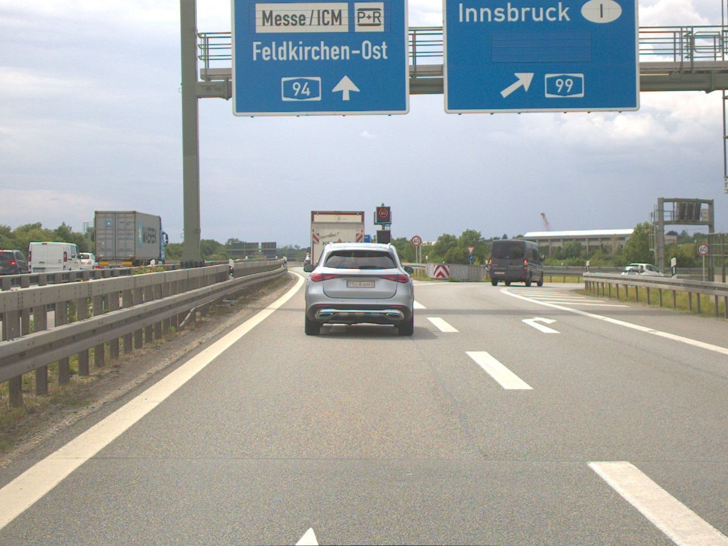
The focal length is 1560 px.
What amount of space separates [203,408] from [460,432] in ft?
9.64

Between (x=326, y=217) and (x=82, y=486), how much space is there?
53.5 meters

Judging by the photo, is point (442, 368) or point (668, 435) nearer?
point (668, 435)

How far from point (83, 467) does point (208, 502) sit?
5.35 ft

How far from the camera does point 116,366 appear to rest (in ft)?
66.4

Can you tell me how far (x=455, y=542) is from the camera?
803cm

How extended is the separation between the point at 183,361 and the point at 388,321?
508cm

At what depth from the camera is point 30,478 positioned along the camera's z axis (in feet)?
33.1

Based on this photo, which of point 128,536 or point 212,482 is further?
point 212,482

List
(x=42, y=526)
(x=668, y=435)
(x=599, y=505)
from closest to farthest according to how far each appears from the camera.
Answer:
(x=42, y=526), (x=599, y=505), (x=668, y=435)

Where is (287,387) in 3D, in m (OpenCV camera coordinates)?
(-0.83, 1.23, 16.92)

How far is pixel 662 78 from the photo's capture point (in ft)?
140

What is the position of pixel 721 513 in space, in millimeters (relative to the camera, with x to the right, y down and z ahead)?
(2042, 1368, 8907)

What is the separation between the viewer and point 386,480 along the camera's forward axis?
10028 mm

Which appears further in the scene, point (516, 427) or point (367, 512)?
point (516, 427)

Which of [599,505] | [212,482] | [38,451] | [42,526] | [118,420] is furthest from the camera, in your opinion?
[118,420]

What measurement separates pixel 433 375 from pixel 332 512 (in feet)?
32.7

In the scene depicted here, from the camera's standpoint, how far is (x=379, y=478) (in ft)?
33.5

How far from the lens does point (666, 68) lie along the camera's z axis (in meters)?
42.7

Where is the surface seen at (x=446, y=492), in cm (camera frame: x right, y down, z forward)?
(51, 134, 956)

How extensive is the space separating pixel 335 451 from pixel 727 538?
4.00m

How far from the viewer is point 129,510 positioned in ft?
29.0

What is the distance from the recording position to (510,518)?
872cm
